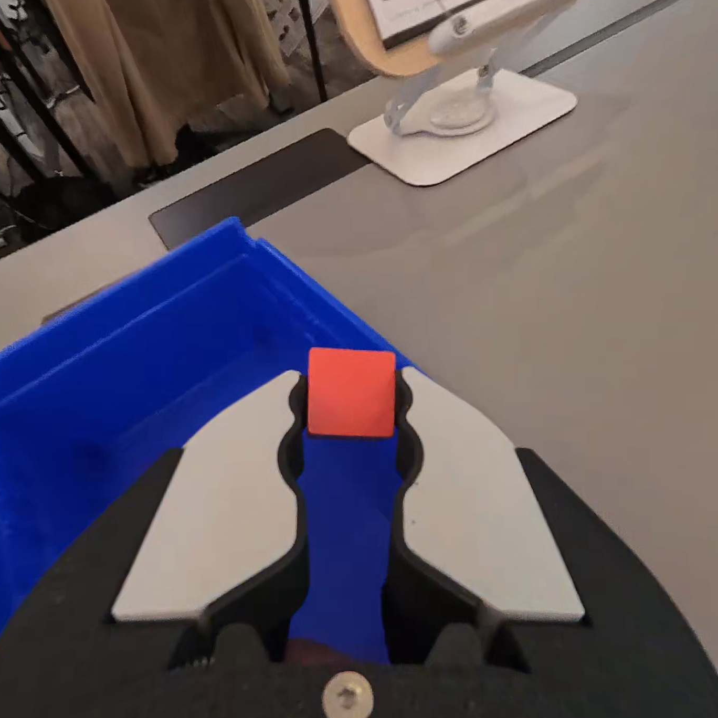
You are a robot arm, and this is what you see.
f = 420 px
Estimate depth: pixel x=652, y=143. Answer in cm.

44.4

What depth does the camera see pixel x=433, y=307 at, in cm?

36.0

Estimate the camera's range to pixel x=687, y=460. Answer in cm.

24.8

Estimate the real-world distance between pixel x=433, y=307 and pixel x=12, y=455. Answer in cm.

31.4

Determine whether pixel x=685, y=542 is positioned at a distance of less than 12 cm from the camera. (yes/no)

No

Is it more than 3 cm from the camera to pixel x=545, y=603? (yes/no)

Yes

